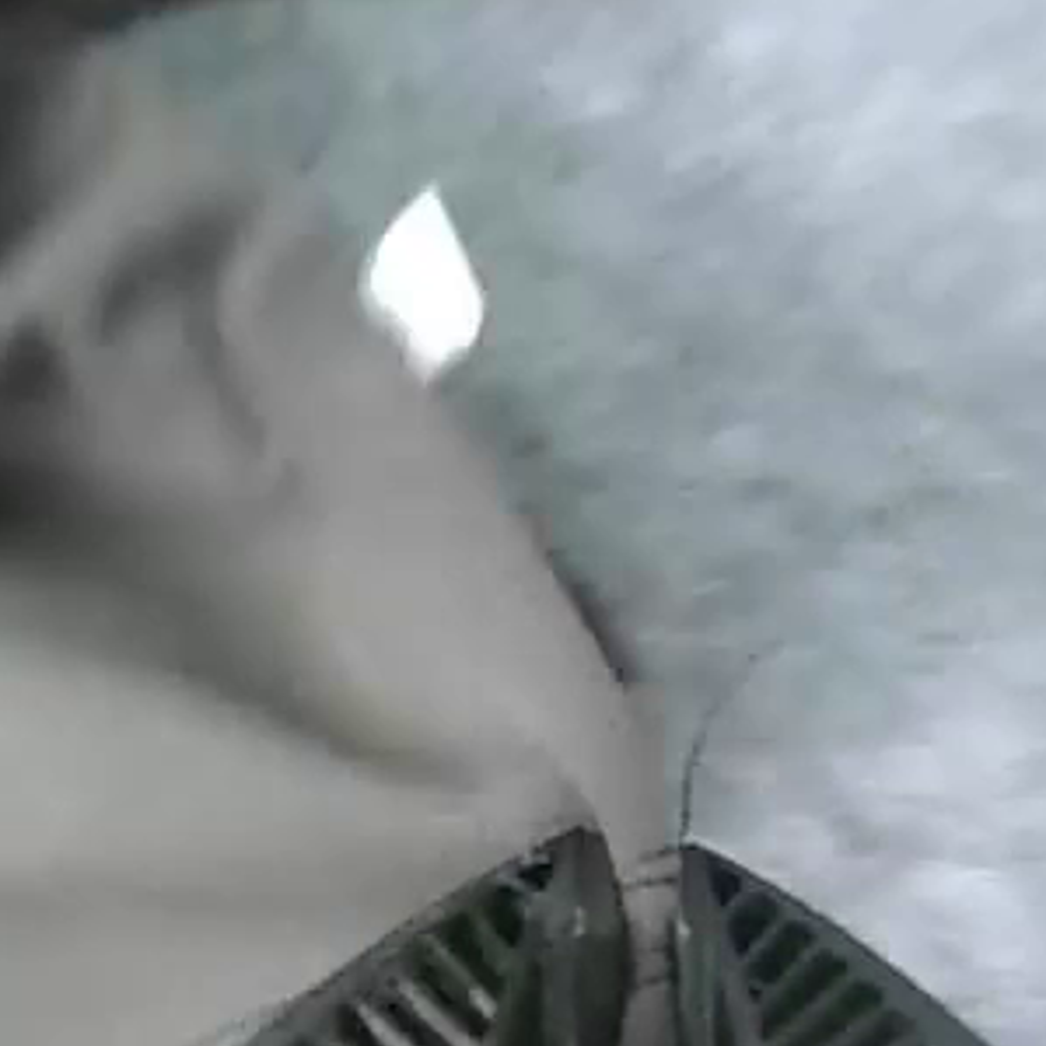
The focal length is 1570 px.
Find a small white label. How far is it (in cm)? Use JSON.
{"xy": [421, 274], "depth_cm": 18.4}
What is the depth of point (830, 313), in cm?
18.6
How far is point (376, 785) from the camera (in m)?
0.150
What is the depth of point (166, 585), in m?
0.151
